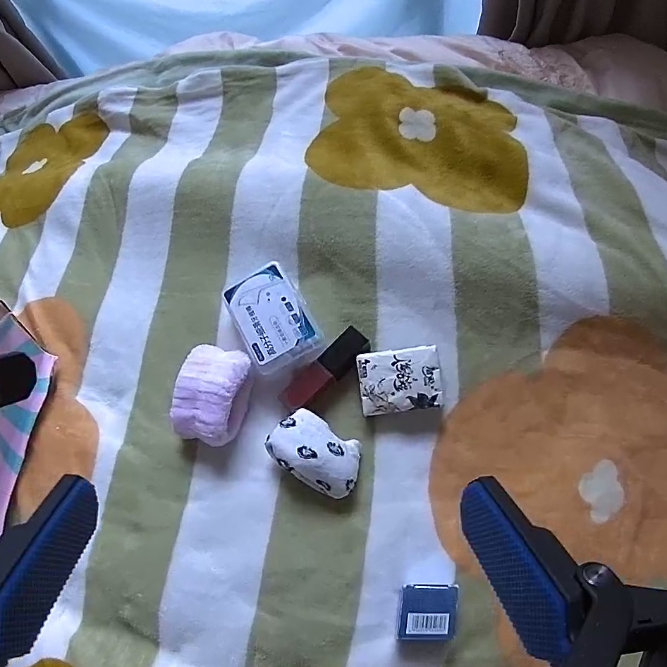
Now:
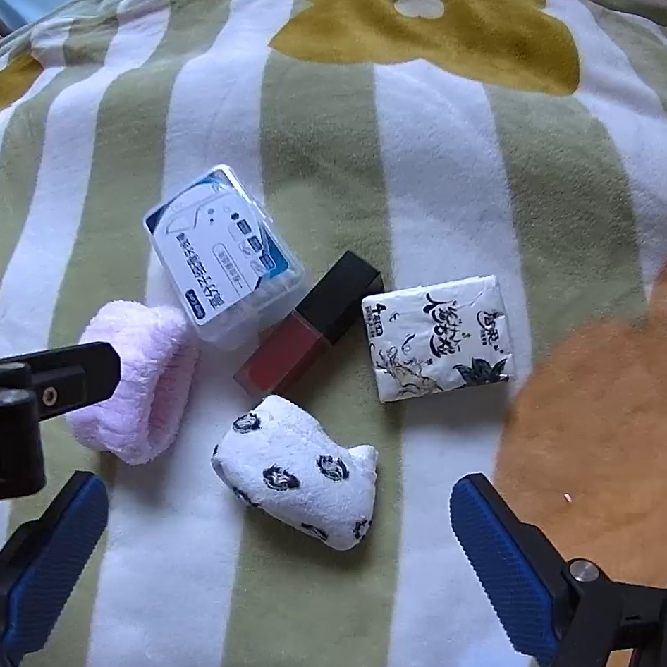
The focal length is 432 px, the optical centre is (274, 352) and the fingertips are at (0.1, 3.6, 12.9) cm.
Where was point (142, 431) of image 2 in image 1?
[224, 425]
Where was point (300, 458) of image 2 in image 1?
[318, 442]
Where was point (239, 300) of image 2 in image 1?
[284, 352]
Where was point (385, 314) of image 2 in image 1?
[369, 365]
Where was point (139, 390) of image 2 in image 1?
[225, 401]
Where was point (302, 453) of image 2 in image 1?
[319, 440]
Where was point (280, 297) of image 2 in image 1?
[308, 352]
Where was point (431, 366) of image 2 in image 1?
[394, 396]
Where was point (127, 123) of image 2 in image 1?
[200, 210]
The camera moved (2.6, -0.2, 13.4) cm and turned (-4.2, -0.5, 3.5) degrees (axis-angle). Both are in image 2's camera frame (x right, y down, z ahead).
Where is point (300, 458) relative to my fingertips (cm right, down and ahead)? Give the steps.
Same point in image 1: (318, 442)
Lens distortion: small
With the camera's turn undone = (318, 442) rotated by (4.2, 0.5, -3.5) degrees = (326, 407)
Shift in y = 407 - 458 = -51 px
Pixels from centre = 407 - 352 = 55 px
Depth = (focal length · move down - pixels from centre · move ahead) / shift = (432 · (-0.2) - 55 · 13.4) / (-51) = (-86.4 - 737) / (-51) = -823.4 / (-51) = 16.1 cm
Right of the camera = (x - centre x) · depth / focal length = (300 - 274) · 16.1 / 432 = 1.0 cm
Down from the camera = (y - centre y) · depth / focal length = (458 - 352) · 16.1 / 432 = 4.0 cm
From the fingertips = (right, down, depth) - fingertips = (1.0, 4.0, 16.1) - (0.1, 3.6, 12.9) = (0.9, 0.4, 3.2) cm
Between the fingers? no
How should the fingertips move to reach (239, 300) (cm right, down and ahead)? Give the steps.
Same point in image 1: (284, 352)
Lens distortion: small
With the camera's turn undone = (284, 352) rotated by (4.2, 0.5, -3.5) degrees = (287, 320)
Shift in x = 287 - 239 = 48 px
Pixels from centre = 287 - 274 = 13 px
Depth = (focal length · move right - pixels from centre · move ahead) / shift = (432 · 2.6 - 13 · 13.4) / 48 = (1123.2 - 174.2) / 48 = 949 / 48 = 19.8 cm
Right of the camera = (x - centre x) · depth / focal length = (239 - 274) · 19.8 / 432 = -1.6 cm
Down from the camera = (y - centre y) · depth / focal length = (300 - 352) · 19.8 / 432 = -2.4 cm
From the fingertips = (right, down, depth) - fingertips = (-1.6, -2.4, 19.8) - (0.1, 3.6, 12.9) = (-1.7, -6.0, 6.9) cm
Between the fingers? no
